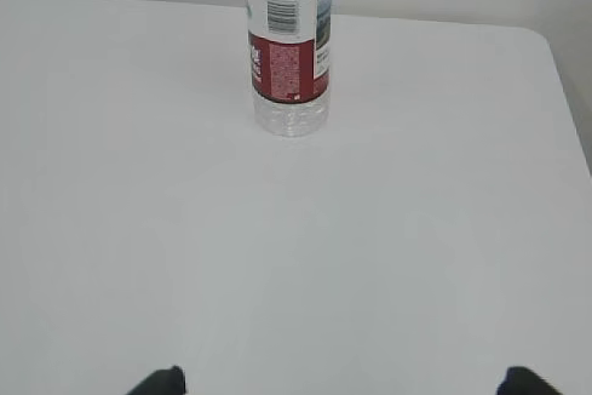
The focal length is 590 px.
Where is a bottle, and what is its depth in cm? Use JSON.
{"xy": [287, 24], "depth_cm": 42.6}
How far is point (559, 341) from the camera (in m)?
0.389
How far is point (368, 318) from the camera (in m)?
0.391
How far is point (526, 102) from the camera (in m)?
0.548
